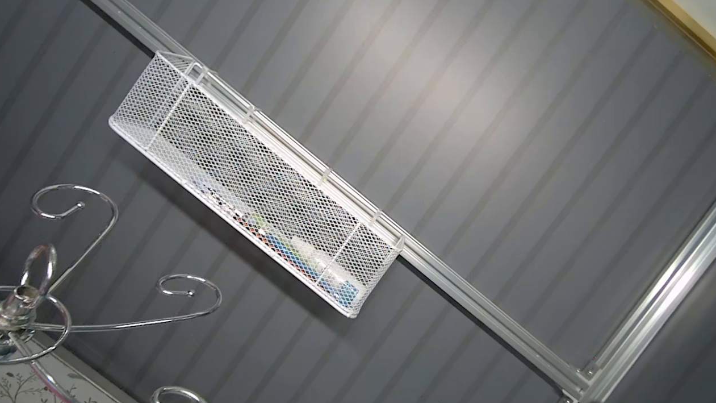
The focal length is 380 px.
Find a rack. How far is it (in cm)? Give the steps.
Position in the image: (254, 181)
Edges: (138, 80), (380, 278)
Span in pixels = √((380 − 138)² + (278 − 80)²) = 313 px
Physical span ≈ 38.2 cm
Depth = focal length × physical span ÷ span in pixels = 380 × 38.2 ÷ 313 = 46.4 cm
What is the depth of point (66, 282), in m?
0.623
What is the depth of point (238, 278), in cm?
62.2
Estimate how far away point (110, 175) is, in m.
0.609
